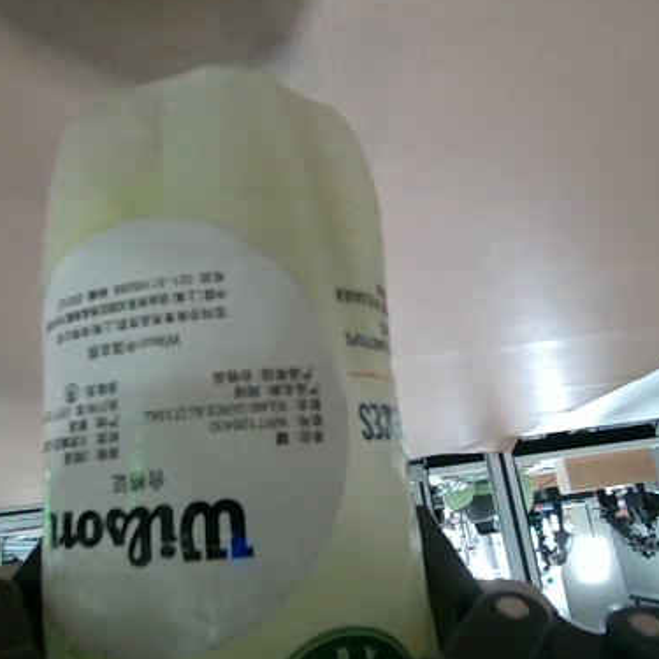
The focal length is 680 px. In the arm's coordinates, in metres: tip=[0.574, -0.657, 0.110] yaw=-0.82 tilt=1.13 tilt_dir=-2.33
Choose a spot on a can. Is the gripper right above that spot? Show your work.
Can: at (202, 459)
Going straight down, the gripper lands at: (207, 133)
Error right in the image ~ -0.001 m
Error up in the image ~ 0.066 m (measured in the arm's xy plane; from this camera angle, the point appears below the landing spot)
Image right, in the arm's axes = (cos(yaw), sin(yaw)) = (cos(-0.82), sin(-0.82)) = (0.682, -0.731)
Image up, in the arm's axes = (-sin(yaw), cos(yaw)) = (0.731, 0.682)
Move = error right * image right + error up * image up = -0.001 * (0.682, -0.731) + 0.066 * (0.731, 0.682) = (0.048, 0.046) m
Goal = tip + move = (0.574, -0.657) + (0.048, 0.046) = (0.622, -0.611) m
Length of the move = sqrt(0.048**2 + 0.046**2) = 0.066 m
Lined up (within 0.02 m)? 0.066 >= 0.02, so no
